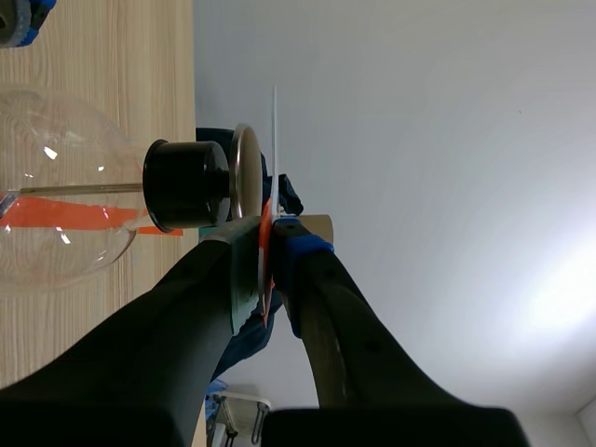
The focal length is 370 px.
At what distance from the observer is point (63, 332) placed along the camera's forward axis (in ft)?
0.822

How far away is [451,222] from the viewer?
128.5 cm

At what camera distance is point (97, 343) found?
0.063 meters

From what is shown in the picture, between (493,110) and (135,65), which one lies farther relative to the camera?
(493,110)

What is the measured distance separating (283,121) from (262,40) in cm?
22.2

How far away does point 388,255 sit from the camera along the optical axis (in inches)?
55.26

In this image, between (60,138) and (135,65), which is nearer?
(60,138)

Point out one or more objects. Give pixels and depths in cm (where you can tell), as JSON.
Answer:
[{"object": "metal cap", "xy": [244, 178], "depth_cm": 14.8}, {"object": "white disc", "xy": [275, 140]}]

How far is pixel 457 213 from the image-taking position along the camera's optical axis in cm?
125.9

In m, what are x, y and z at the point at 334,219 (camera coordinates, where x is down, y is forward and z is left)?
(-0.007, 1.287, -0.109)

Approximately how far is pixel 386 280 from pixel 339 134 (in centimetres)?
69.5

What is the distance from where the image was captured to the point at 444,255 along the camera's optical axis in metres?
1.396

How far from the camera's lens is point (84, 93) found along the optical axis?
0.287 meters

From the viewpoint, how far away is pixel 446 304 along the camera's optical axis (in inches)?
62.95

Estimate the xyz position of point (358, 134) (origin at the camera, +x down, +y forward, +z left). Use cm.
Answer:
(-25.7, 107.8, -16.3)

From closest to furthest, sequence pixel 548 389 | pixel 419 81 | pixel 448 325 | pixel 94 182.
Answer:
1. pixel 94 182
2. pixel 419 81
3. pixel 448 325
4. pixel 548 389

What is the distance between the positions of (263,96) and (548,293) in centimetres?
142.4

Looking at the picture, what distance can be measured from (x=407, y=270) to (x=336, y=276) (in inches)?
56.46
